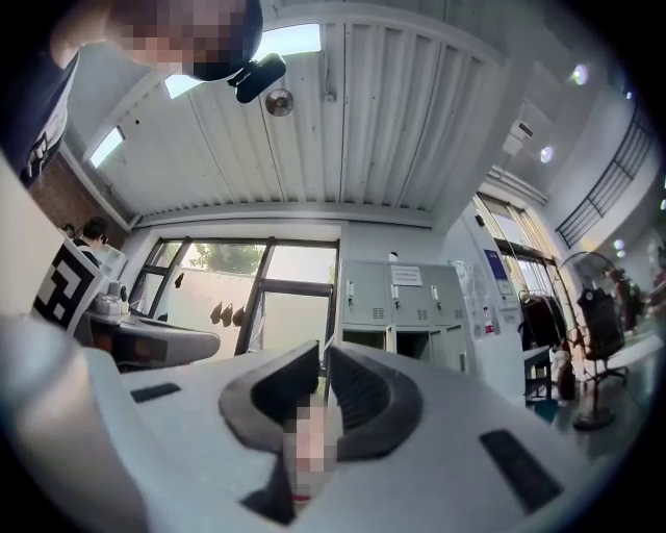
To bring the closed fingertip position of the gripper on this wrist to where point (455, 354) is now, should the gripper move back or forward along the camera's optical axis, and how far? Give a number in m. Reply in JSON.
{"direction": "forward", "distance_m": 0.479}

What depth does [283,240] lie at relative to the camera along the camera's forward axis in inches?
83.78

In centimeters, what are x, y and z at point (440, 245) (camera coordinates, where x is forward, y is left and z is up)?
(168.9, -142.7, 25.7)

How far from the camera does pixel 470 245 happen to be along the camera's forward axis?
1682 millimetres

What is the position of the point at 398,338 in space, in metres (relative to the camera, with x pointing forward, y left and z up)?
(0.999, -0.513, -0.519)

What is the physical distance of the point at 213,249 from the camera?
2154mm

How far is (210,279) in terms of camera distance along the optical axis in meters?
1.876

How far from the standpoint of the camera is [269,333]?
1.624 m

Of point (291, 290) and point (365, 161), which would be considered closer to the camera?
point (365, 161)

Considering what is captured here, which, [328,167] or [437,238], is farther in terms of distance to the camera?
[437,238]

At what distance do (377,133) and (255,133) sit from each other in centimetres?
115.2

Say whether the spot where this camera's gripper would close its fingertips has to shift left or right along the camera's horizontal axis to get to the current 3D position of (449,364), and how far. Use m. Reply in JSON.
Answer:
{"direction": "right", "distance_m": 0.635}

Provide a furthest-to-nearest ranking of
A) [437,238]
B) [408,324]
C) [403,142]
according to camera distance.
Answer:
[437,238] → [403,142] → [408,324]

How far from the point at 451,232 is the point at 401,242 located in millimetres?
850

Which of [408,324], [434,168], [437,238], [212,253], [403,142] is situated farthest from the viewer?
[212,253]

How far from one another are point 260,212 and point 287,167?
0.671 meters

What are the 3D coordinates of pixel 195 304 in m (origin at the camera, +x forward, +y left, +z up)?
(1.686, 1.716, -0.509)

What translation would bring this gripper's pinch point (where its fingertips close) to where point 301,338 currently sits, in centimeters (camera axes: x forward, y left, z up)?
(149.6, 25.9, -73.9)

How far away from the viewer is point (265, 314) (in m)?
1.710

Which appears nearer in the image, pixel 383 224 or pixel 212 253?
pixel 383 224

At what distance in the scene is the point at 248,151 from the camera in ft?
4.391

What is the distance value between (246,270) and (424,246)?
7.393 feet

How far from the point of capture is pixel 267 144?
128.5 centimetres

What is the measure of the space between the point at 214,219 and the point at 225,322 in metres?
1.481

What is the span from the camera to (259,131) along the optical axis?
3.834 feet

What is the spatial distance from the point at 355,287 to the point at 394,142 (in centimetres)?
139.1

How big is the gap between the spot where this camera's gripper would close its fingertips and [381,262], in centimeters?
103.1
